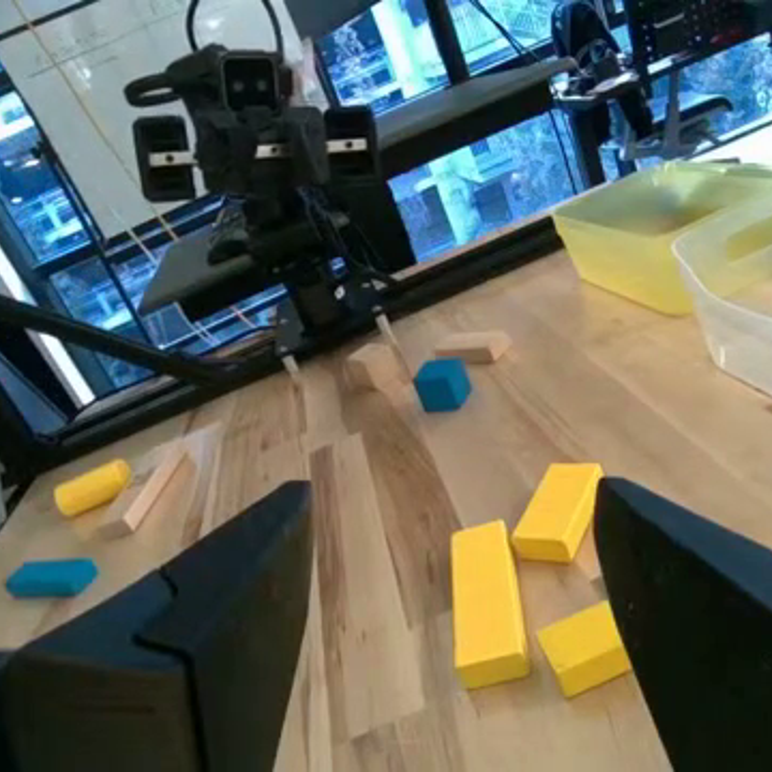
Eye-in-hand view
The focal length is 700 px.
Q: Should the camera swing left or right to bring the yellow bar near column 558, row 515 toward the centre of the view?
A: right
Q: To spot the yellow bar near the beginning of an edge-to-edge sweep of the photo, should the sweep begin at the left or right edge?
A: right
